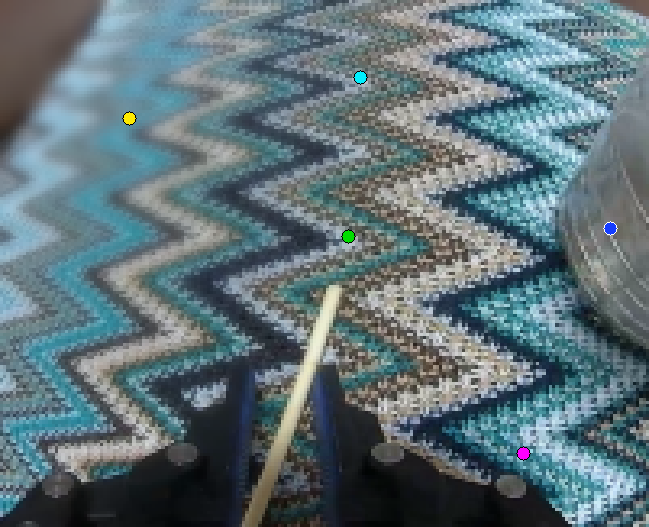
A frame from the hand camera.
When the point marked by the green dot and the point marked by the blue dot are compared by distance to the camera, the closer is the point marked by the blue dot.
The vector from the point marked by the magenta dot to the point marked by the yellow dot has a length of 237 mm.
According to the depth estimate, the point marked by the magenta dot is 110 mm from the camera.
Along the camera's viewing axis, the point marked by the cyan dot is 178 mm out.
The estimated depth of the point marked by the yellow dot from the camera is 193 mm.
